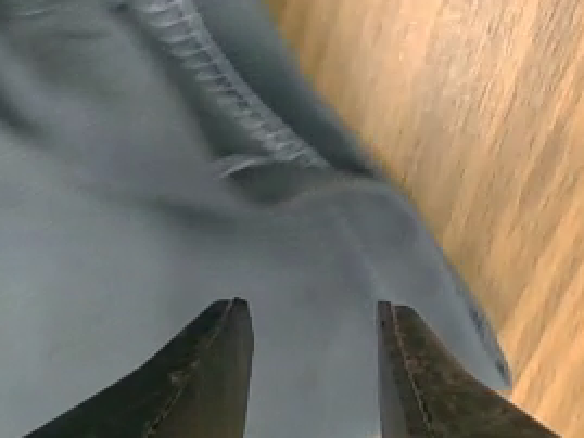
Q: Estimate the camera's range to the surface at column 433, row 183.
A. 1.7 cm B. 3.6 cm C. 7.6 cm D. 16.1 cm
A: D
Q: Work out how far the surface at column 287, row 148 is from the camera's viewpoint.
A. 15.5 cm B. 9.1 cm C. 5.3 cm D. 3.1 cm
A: A
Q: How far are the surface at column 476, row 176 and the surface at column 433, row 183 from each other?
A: 0.8 cm.
